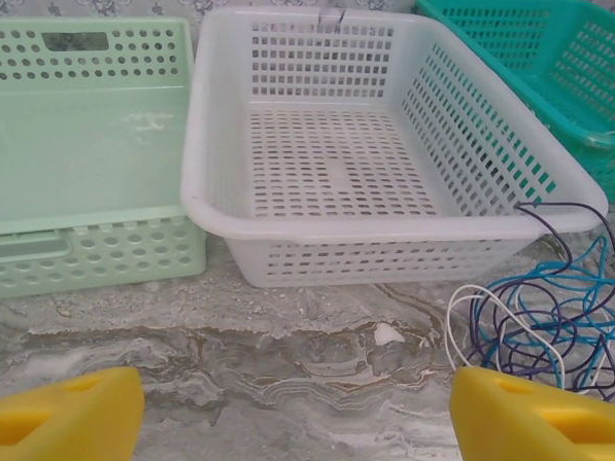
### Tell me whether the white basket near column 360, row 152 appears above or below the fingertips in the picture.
Above.

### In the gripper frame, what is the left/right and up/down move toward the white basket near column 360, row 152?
Right 7.0 centimeters, down 3.3 centimeters.

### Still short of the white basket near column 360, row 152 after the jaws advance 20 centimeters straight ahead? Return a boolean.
True

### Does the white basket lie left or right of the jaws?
Right.

